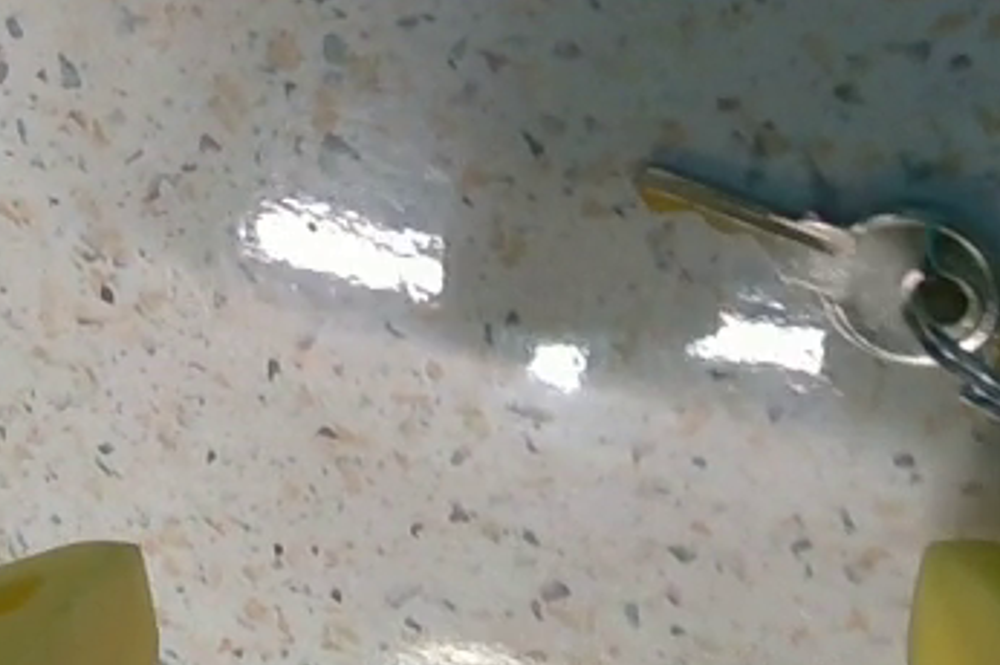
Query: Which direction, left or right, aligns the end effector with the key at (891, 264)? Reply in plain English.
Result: Looks like right.
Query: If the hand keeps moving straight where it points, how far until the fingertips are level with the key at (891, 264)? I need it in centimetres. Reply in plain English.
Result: 1.1 centimetres ahead.
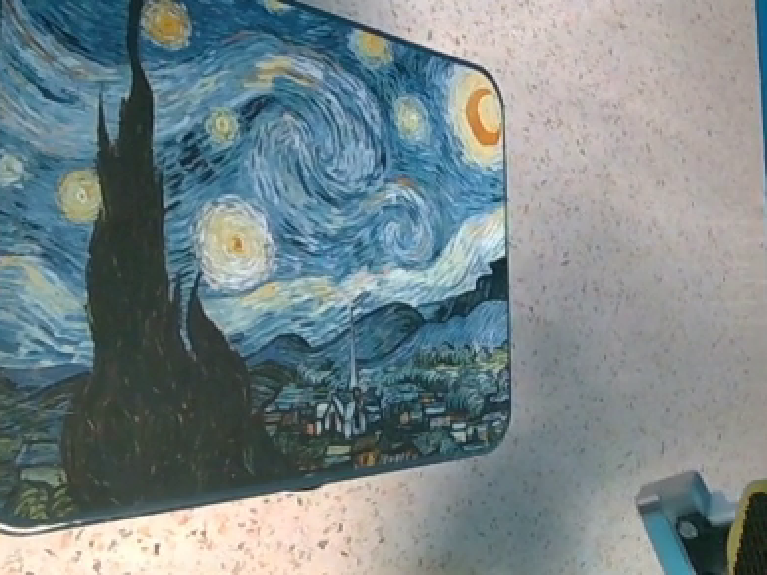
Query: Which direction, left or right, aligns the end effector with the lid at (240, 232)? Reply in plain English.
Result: Looks like left.
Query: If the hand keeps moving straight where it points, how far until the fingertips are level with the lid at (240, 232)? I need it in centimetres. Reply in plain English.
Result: 10.2 centimetres ahead.
